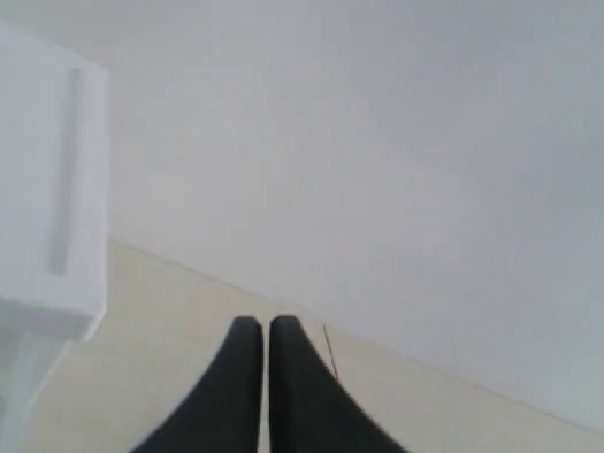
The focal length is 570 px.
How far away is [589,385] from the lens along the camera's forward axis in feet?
2.974

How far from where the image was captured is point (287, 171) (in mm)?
634

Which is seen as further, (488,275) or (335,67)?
(488,275)

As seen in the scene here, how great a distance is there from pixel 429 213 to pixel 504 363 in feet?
1.017

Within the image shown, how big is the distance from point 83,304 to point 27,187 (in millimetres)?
73

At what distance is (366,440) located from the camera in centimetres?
7.5

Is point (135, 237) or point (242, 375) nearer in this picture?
point (242, 375)

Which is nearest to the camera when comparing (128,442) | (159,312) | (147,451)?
(147,451)

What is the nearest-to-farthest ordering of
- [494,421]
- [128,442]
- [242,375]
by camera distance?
1. [242,375]
2. [128,442]
3. [494,421]

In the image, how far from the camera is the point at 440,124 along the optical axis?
0.620m

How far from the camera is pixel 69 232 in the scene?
278 millimetres

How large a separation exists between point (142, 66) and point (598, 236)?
587 mm

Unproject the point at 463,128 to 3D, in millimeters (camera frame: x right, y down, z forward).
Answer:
(175, -108, 626)

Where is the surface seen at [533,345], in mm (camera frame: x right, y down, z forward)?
(329, 169, 842)

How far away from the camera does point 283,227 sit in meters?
0.678

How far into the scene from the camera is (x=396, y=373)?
0.806 m

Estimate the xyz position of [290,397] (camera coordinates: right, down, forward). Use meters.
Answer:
(-0.002, 0.025, 0.086)

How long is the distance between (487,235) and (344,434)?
67.9 cm

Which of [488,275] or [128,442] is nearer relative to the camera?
[128,442]

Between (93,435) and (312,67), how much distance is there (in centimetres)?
39.1

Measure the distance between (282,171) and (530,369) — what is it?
51.0cm

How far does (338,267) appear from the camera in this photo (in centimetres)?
72.5

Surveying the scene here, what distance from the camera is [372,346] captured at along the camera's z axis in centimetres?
82.1
